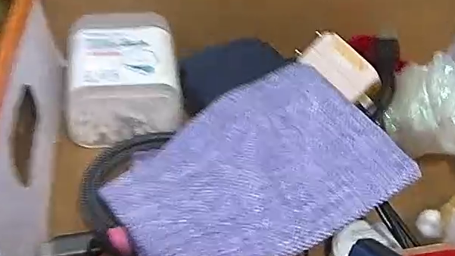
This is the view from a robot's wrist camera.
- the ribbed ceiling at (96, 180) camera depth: Can't see any ribbed ceiling
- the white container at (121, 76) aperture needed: 0.062 m
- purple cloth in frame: Yes
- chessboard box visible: No
